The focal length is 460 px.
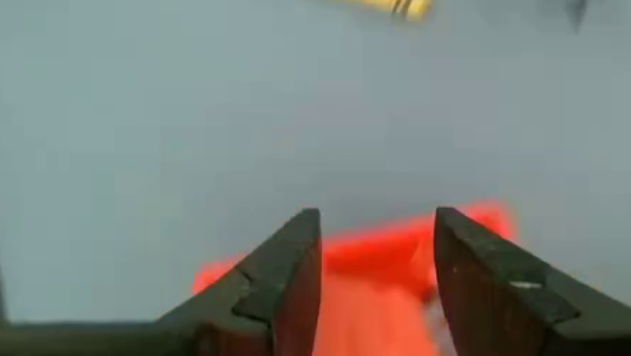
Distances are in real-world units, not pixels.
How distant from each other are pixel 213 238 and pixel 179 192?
27mm

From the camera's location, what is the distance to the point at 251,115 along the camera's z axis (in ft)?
0.72

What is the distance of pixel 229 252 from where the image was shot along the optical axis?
0.726ft

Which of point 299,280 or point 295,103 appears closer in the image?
point 299,280

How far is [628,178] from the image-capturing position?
20.5 centimetres

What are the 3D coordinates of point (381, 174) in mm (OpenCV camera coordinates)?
(31, -2, 214)

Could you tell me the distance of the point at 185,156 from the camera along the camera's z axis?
8.74 inches

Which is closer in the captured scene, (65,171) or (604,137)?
(604,137)

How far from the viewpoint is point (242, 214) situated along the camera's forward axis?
0.22 meters

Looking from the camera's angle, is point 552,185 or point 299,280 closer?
point 299,280

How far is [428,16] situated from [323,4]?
50 mm

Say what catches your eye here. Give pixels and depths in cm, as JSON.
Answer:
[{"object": "red tray", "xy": [376, 303], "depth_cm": 21.3}]

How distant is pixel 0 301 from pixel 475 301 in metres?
0.24

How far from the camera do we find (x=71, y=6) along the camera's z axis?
0.738ft

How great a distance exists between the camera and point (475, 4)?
0.21 meters

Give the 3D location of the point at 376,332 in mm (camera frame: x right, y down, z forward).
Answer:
(28, 71, 214)

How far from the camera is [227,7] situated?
0.716 feet

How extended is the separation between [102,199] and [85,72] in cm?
6.2
